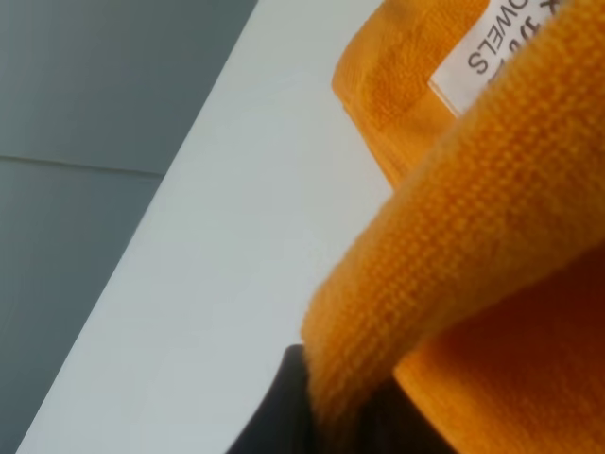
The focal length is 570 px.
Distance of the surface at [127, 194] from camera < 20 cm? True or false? False.
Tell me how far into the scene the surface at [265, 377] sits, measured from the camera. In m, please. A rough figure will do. 0.26
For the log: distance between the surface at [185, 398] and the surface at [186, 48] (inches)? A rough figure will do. 10
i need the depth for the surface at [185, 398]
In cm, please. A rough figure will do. 30
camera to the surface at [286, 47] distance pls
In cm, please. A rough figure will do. 25
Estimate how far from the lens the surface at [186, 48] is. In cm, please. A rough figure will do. 43
